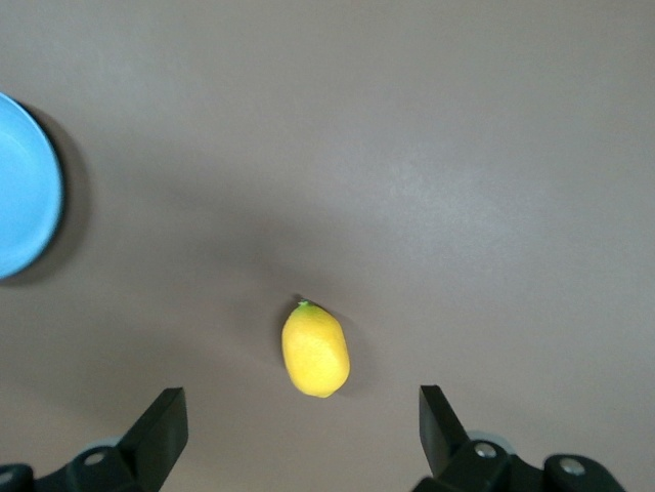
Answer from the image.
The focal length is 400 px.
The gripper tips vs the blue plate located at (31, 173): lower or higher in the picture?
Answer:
The gripper tips are lower in the picture.
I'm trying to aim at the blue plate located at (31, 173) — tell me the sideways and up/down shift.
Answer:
It needs 0.289 metres left and 0.107 metres up.
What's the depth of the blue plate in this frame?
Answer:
0.396 metres, roughly.
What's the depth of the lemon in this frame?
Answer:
I'd say 0.356 metres.
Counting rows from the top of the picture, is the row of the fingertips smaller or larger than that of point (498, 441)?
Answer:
The row number is smaller for the fingertips.
